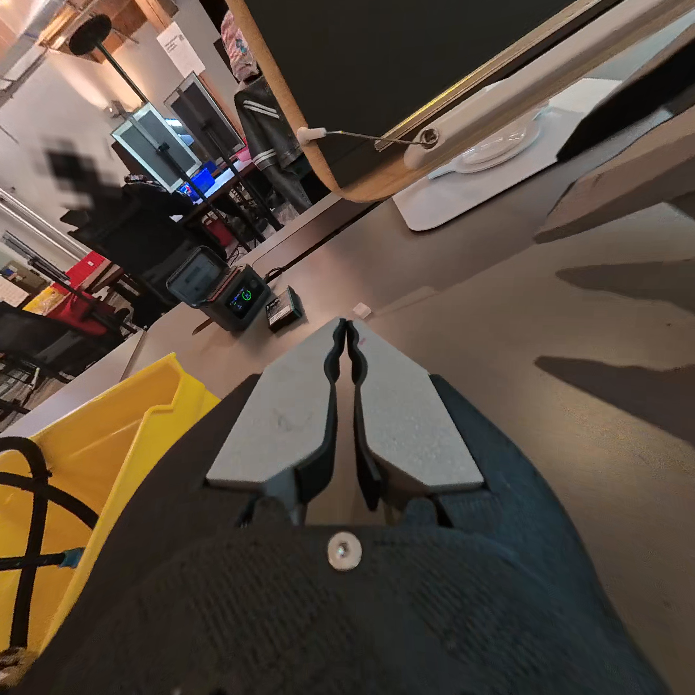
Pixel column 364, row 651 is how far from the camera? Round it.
approx. 4 cm
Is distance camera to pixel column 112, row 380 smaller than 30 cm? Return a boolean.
false
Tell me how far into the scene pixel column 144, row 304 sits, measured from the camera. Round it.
approx. 241 cm
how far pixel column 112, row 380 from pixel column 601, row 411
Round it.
approx. 64 cm
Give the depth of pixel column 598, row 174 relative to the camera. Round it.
approx. 11 cm
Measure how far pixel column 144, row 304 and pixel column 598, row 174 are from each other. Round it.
approx. 292 cm
